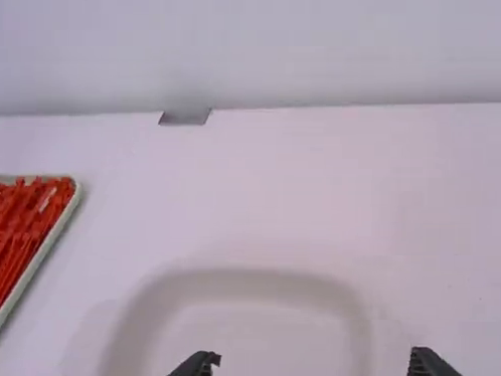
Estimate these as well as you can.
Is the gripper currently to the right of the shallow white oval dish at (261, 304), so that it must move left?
yes
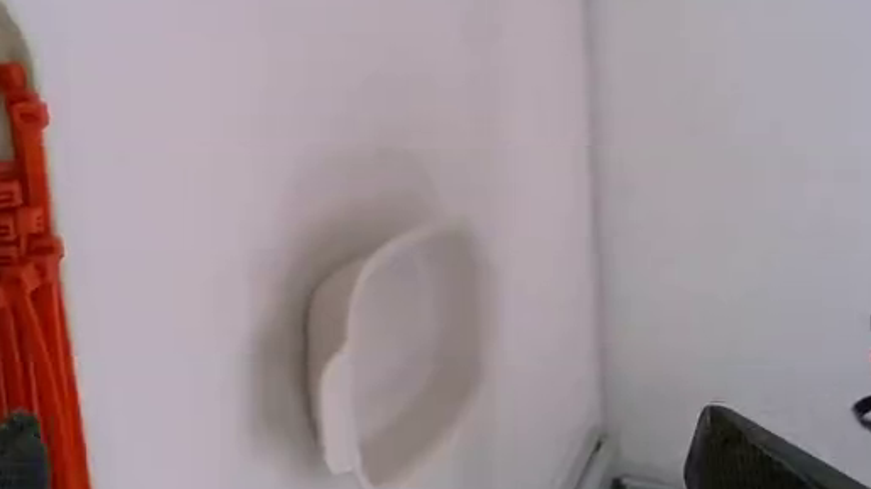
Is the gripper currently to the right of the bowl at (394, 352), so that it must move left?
no
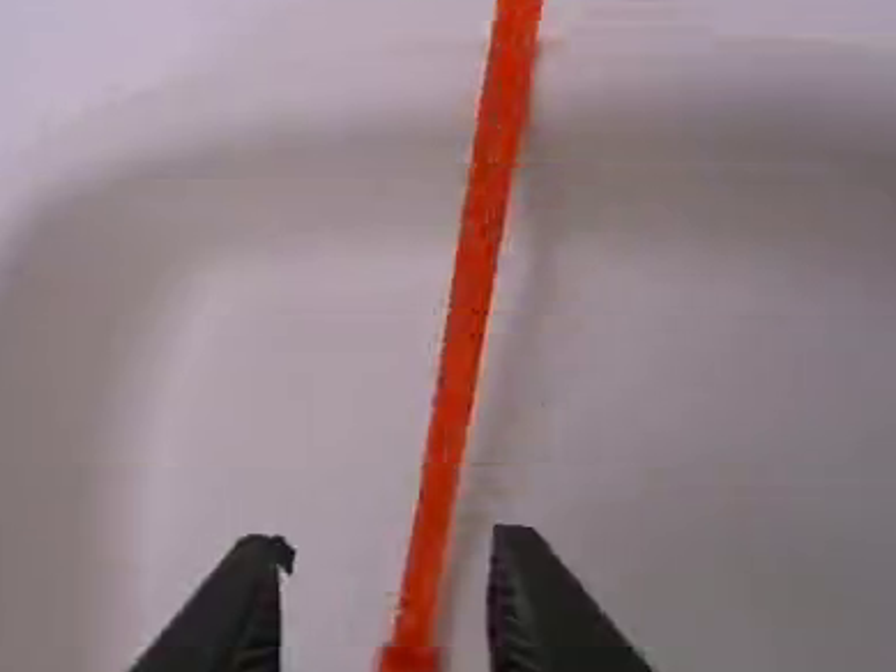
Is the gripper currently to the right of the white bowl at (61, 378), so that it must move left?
yes
